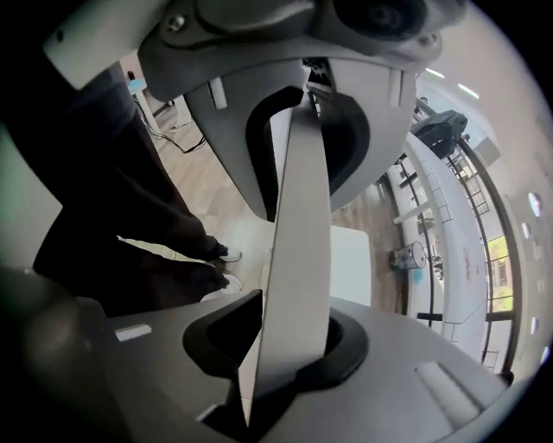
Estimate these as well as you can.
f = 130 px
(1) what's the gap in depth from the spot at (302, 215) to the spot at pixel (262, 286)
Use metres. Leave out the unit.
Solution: 0.851
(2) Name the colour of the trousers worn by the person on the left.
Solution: Black
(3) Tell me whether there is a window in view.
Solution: Yes, there are windows on the right side of the picture.
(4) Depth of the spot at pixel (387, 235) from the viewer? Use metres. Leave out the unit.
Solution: 1.036
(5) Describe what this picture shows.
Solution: A wide-angle view from a gripper shows its grey and black jaws around a long, flat, pale object, with a person in dark trousers standing on the left and a bright room with windows on the right.
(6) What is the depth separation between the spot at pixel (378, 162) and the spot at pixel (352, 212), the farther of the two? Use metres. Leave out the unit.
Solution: 1.011
